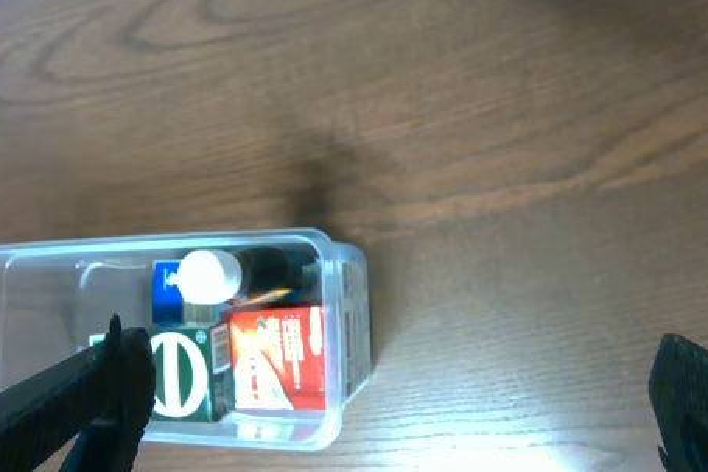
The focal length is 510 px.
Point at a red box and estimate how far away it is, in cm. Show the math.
Location: (276, 337)
Edge pixels: (276, 309), (281, 409)
Span in pixels = sqrt((281 - 276)^2 + (409 - 309)^2) = 100 px
Actual span ≈ 6.6 cm
Depth = focal length * actual span / span in pixels = 510 * 6.6 / 100 = 33.7 cm
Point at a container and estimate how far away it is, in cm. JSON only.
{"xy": [41, 292], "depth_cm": 43.4}
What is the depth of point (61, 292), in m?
0.46
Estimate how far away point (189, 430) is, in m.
0.32
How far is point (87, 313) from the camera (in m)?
0.47
